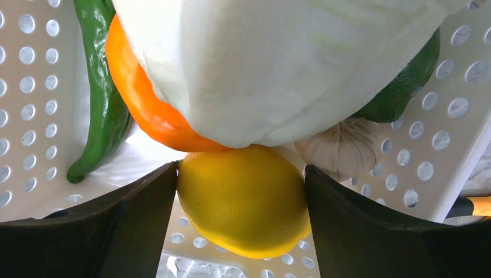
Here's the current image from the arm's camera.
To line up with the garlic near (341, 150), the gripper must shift right.
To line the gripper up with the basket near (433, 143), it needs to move 3.5 inches right.
